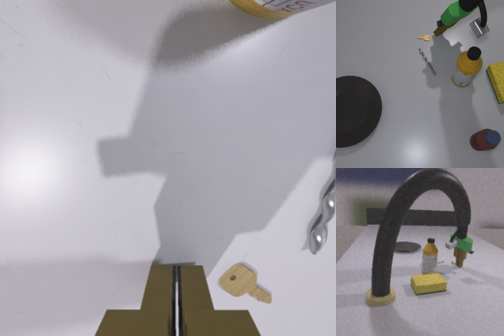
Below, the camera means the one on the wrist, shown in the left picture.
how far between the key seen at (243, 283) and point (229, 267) about 13 mm
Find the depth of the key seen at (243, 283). about 162 mm
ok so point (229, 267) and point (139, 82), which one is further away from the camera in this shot point (229, 267)
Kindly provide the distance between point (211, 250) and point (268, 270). about 42 mm
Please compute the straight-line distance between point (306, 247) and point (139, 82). about 138 mm
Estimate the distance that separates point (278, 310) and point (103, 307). about 115 mm
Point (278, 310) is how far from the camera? about 179 mm
